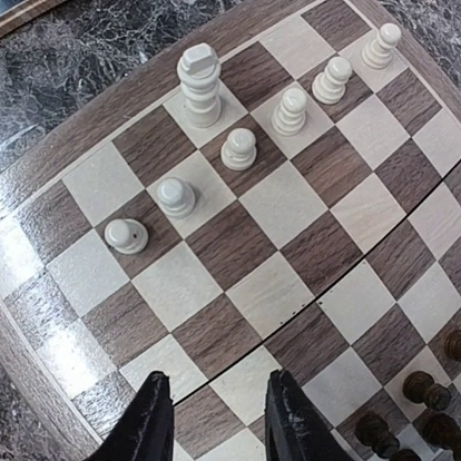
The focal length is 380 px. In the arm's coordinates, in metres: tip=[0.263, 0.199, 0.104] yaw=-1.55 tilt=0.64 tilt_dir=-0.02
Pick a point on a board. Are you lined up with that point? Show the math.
Board: pixel (329, 263)
Going straight down, the gripper lands at: (215, 342)
Error right in the picture ≈ 0.053 m
Error up in the picture ≈ 0.034 m
Picture right, in the arm's axes = (cos(yaw), sin(yaw)) = (cos(-1.55), sin(-1.55)) = (0.021, -1.000)
Picture up, in the arm's axes = (-sin(yaw), cos(yaw)) = (1.000, 0.021)
Move = error right × picture right + error up × picture up = 0.053 × (0.021, -1.000) + 0.034 × (1.000, 0.021) = (0.035, -0.052) m
New position = tip + move = (0.263, 0.199) + (0.035, -0.052) = (0.298, 0.147) m
Distance to move = √(0.035² + (-0.052)²) = 0.063 m
Lined up (within 0.02 m)? 0.063 ≥ 0.02, so no
